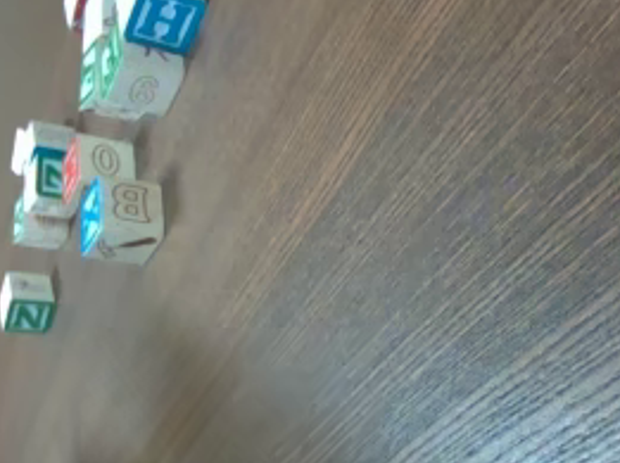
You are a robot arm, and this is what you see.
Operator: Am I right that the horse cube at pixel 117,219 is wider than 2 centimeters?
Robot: Yep
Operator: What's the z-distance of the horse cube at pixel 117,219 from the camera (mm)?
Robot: 346 millimeters
